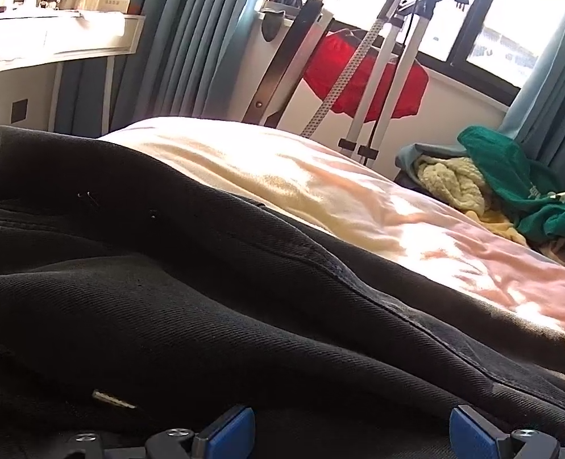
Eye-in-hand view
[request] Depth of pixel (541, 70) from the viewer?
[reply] 132 cm.
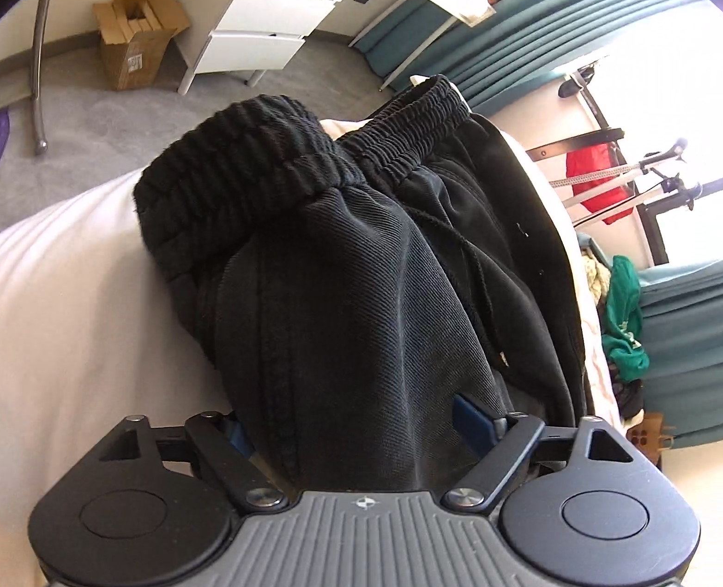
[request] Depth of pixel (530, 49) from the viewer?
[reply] 121 cm.
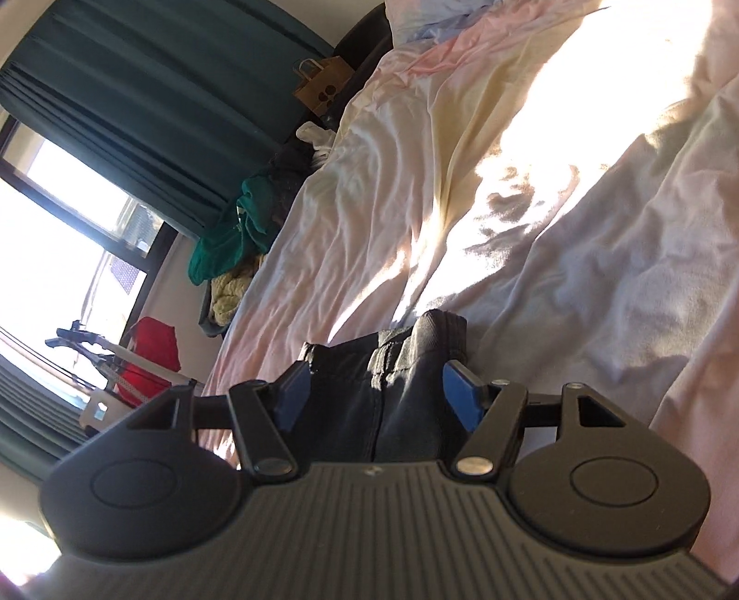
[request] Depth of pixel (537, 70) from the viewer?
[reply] 28 cm.
